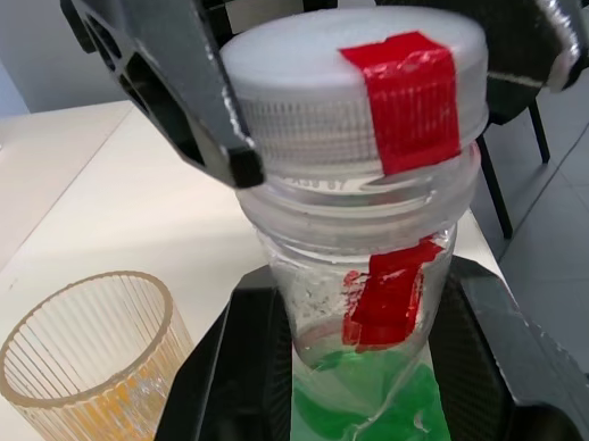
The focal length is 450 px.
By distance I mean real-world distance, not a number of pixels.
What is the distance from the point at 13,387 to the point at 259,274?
15.0 cm

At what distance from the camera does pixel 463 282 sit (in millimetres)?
70

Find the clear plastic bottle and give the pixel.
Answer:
[364,376]

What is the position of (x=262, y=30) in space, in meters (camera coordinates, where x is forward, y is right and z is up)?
(0.065, -0.005, 0.028)

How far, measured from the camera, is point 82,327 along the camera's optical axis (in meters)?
0.21

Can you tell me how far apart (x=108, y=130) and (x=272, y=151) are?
624mm

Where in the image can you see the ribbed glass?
(93, 381)

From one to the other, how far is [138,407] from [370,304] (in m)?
0.14

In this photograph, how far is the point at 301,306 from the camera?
0.229ft

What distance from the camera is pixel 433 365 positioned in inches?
3.13

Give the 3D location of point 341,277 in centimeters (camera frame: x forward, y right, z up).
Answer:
(6.3, 0.7, -0.8)

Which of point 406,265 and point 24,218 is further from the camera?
point 24,218

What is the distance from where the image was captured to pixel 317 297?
67mm

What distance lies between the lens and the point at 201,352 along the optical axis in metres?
0.07

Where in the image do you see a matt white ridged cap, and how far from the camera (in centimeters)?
(355, 82), 5.3 centimeters

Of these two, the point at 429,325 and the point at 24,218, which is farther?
the point at 24,218

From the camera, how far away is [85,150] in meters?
0.58

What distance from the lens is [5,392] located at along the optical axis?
0.550 feet

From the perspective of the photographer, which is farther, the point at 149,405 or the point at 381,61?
the point at 149,405

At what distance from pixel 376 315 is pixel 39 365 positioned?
0.18 m
